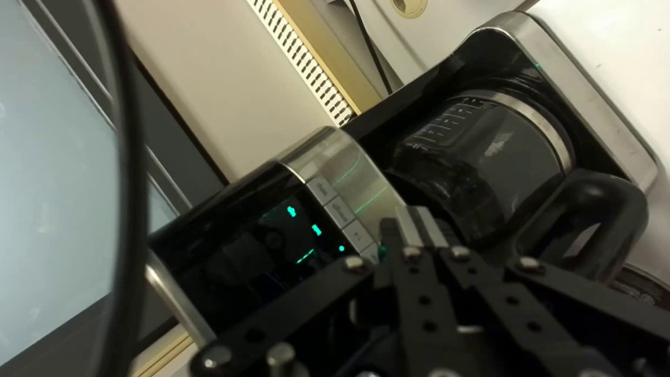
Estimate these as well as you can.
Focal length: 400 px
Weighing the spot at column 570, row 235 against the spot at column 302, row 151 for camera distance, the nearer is the spot at column 302, row 151.
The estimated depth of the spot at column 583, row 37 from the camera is 0.333 m.
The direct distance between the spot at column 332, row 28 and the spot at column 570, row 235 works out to 0.516 m.
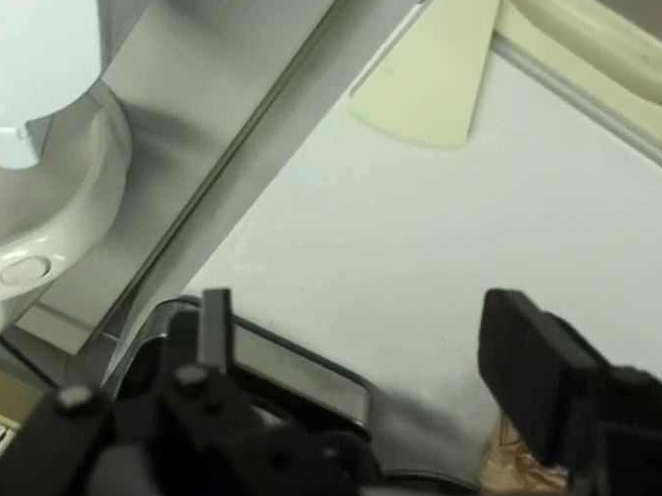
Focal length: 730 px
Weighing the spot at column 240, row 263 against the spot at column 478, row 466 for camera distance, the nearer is the spot at column 240, row 263.
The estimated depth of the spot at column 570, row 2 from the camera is 0.457 m.
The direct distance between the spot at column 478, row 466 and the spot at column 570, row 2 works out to 0.433 m.
